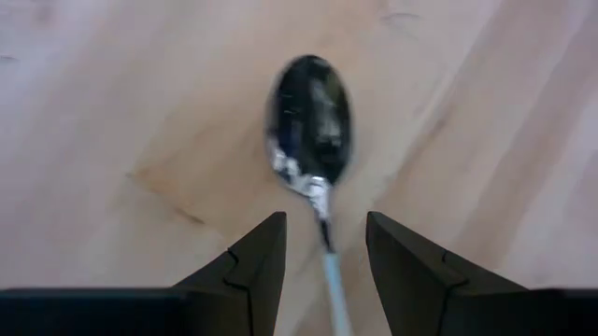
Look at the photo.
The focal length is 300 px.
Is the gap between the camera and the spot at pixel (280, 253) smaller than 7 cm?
no

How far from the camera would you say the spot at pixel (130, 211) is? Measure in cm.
Maybe 11.5 cm.

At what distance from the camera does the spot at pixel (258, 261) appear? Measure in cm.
I'd estimate 6.8 cm.

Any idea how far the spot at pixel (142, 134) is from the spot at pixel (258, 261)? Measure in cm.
Just about 7.7 cm.

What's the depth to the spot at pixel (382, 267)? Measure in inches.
It's about 3.6 in away.

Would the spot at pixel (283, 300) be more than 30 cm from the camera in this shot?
no

